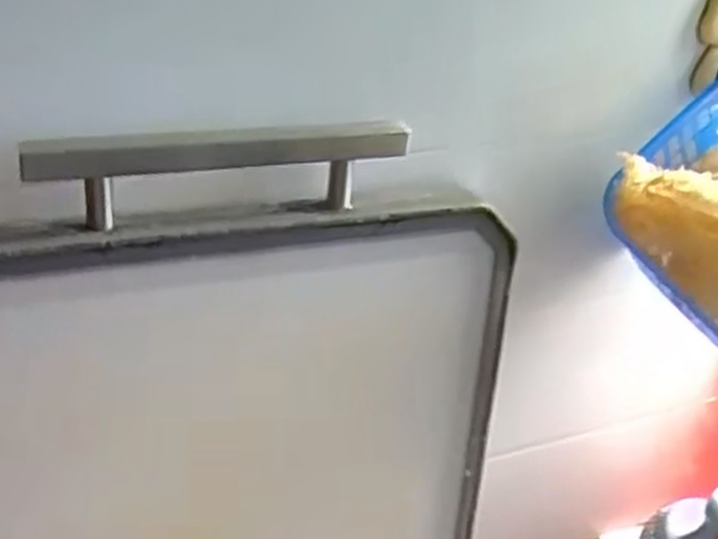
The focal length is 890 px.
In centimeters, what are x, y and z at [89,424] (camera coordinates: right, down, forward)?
(-11.9, 6.8, 39.9)

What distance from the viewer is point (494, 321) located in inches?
16.61

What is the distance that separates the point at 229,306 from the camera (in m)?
0.37

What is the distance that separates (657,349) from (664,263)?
127 mm

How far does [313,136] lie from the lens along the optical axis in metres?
0.34

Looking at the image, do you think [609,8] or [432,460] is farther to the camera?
[609,8]

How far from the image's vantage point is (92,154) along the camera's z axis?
1.018 feet

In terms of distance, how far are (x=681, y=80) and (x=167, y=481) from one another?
32.2cm

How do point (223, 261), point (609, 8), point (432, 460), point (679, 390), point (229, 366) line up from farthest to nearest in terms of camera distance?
point (679, 390) → point (609, 8) → point (432, 460) → point (229, 366) → point (223, 261)

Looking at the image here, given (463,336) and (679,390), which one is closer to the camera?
(463,336)

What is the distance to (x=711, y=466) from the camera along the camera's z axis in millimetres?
614

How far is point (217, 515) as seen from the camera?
449 mm

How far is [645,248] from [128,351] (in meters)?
0.24

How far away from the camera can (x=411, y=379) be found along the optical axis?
41.7 centimetres

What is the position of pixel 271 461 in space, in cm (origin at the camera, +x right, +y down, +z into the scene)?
(-4.2, 9.2, 43.7)

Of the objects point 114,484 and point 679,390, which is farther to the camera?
point 679,390

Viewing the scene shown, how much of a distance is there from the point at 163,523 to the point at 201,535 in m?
0.02

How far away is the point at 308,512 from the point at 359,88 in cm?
22.9

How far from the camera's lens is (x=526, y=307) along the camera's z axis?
1.551 ft

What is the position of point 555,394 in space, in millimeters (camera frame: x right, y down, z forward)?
(115, 72, 522)

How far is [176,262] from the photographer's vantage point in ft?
1.14

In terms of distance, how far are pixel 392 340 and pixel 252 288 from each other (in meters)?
0.07

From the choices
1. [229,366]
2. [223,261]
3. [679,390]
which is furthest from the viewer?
[679,390]
